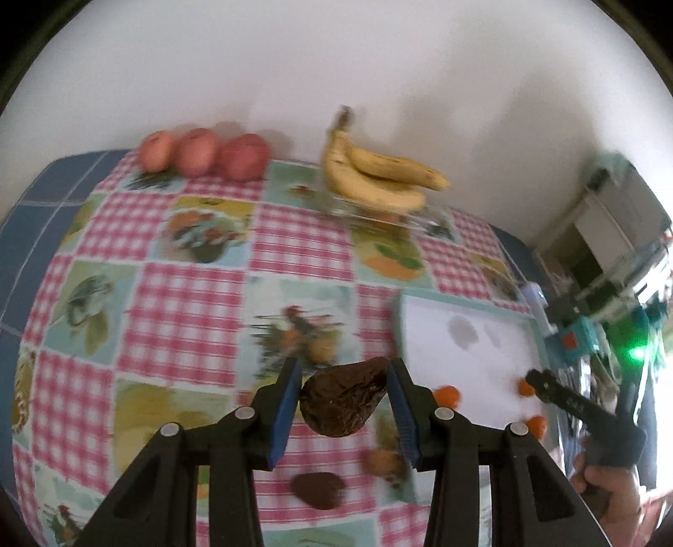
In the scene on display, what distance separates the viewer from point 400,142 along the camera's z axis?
395 millimetres

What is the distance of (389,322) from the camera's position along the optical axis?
29.2 cm

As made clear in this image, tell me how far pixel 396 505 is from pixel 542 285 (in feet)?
2.01

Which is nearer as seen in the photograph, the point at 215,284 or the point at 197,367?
the point at 197,367

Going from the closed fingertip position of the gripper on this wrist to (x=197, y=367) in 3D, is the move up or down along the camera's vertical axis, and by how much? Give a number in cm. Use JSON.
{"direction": "down", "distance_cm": 2.9}

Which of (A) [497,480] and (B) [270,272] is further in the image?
(B) [270,272]

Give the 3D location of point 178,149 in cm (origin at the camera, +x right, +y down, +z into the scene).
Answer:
(-23.6, -21.3, 27.6)

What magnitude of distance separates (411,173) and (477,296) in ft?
0.69

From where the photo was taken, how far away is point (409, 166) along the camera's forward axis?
13.00 inches

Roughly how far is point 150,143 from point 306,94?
255 millimetres

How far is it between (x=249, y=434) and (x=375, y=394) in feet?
0.21

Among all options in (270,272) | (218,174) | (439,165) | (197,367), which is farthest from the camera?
(439,165)

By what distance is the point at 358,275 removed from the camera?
1.007 feet

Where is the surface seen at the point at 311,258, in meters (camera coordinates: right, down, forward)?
(-0.034, -0.043, 0.297)

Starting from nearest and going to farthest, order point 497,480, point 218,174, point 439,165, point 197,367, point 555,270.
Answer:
1. point 497,480
2. point 197,367
3. point 218,174
4. point 439,165
5. point 555,270

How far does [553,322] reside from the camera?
1.245 ft

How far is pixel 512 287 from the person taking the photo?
1.402 ft

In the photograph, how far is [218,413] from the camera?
18.5 cm

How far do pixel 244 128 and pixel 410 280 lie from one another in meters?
0.37

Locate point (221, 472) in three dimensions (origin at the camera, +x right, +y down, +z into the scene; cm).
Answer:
(-2.9, 4.3, 4.8)

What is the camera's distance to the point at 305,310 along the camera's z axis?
0.27 meters

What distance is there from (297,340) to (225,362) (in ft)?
0.24

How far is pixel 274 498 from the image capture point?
16.1 centimetres

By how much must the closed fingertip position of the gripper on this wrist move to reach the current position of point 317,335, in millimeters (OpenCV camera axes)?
(-24, 5, 126)

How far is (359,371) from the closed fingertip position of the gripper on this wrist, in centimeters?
1.7

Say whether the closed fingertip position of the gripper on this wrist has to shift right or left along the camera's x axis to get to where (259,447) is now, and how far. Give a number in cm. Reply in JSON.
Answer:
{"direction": "left", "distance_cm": 2.3}

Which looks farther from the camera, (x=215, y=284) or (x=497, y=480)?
(x=215, y=284)
